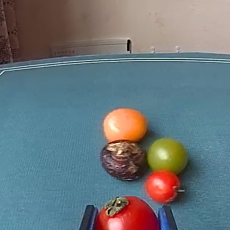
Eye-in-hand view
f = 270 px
Find the distance between the green tomato @ 167,156 and the camera. In inches, please.
8.6 inches
Work out how far the dark mangosteen @ 122,160 is from the camera's viewpoint. In inches, please.
8.8 inches
For my depth test, please say which of the orange @ 125,125 and the spot at pixel 197,21 is the farther object.
The spot at pixel 197,21
The spot at pixel 210,120 vs the spot at pixel 148,225: how much deeper into the scene is the first, in inches?
7.9 inches
How far off is the small red tomato @ 162,186 from whoever took this picture, in inches?
7.9 inches
